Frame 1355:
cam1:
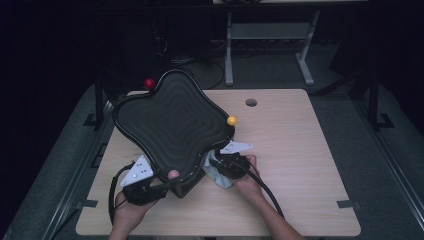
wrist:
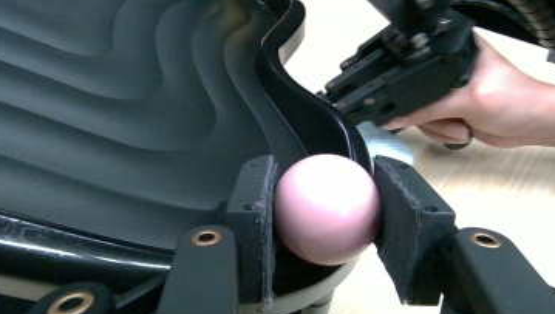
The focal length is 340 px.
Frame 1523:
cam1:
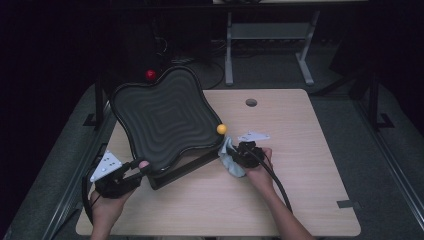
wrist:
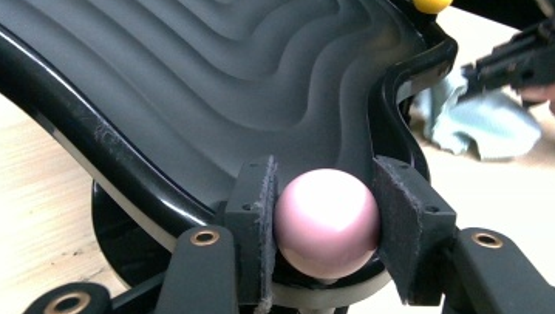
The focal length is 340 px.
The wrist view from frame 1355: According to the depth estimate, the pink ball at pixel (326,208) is 84 mm from the camera.
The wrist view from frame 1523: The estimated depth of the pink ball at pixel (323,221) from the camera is 86 mm.
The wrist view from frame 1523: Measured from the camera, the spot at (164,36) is 184 mm away.
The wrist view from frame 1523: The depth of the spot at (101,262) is 235 mm.
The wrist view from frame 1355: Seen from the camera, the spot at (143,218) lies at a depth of 98 mm.
